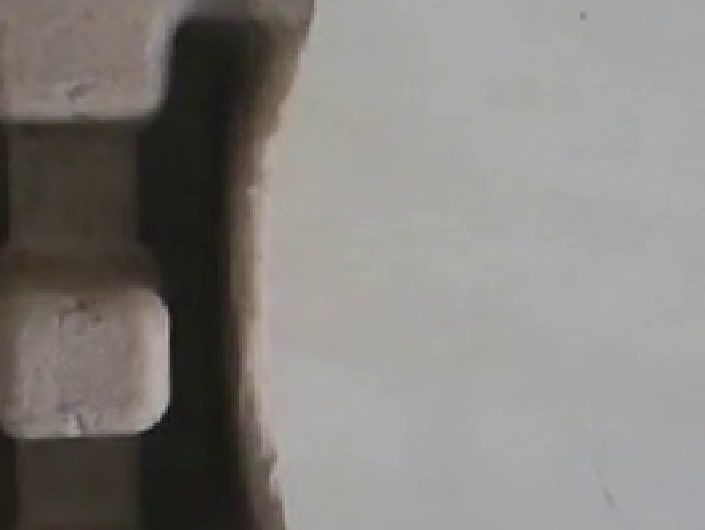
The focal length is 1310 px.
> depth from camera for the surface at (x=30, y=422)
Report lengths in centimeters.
18.5cm
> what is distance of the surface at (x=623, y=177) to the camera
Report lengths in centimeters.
25.1cm
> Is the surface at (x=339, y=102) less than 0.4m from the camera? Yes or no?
Yes
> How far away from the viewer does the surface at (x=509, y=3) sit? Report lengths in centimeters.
24.2cm
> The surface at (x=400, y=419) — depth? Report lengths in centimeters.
24.9cm
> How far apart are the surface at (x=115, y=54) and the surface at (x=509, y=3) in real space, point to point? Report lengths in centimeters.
8.6cm
